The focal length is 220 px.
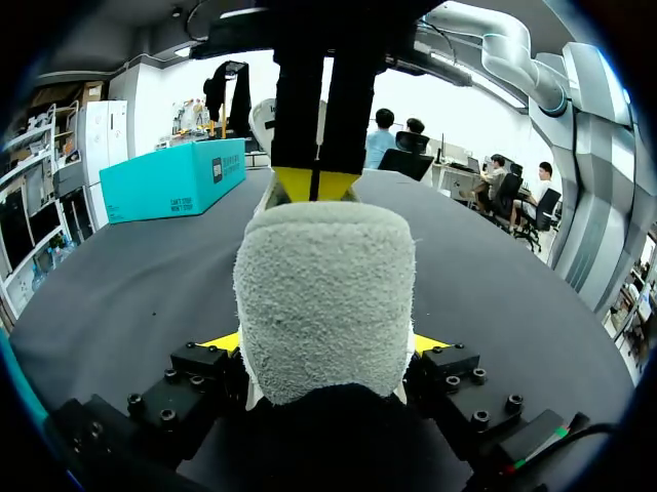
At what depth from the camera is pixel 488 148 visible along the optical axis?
2874 mm

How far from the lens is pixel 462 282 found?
21.5cm

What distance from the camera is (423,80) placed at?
235.5 cm

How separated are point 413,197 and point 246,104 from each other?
209.1 centimetres

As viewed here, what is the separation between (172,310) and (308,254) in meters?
0.175

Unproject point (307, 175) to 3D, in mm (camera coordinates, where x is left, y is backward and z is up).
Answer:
(9, -98, 36)

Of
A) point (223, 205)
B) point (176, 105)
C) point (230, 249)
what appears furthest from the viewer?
point (176, 105)

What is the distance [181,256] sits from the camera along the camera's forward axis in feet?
0.755

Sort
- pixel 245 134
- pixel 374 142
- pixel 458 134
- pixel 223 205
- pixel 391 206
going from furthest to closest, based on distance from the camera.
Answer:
1. pixel 458 134
2. pixel 245 134
3. pixel 374 142
4. pixel 391 206
5. pixel 223 205

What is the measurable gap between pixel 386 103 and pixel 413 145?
1785mm

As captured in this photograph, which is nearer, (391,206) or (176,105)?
(391,206)

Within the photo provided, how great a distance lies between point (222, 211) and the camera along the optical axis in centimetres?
37.6

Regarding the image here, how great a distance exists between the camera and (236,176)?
0.559 m

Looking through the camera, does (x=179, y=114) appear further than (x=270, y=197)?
Yes

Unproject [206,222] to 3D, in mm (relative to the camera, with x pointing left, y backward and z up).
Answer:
(202, -326, 48)

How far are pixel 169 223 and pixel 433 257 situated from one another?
0.437m

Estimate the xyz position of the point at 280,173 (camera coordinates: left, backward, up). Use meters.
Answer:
(0.022, -0.098, 0.037)

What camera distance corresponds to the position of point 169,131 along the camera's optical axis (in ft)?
7.726

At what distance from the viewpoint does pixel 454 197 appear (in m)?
2.840

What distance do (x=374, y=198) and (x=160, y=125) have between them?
378.5 cm

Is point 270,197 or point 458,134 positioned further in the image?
point 458,134

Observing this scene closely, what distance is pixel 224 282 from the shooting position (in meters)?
0.197

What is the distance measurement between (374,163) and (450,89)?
253.3 centimetres
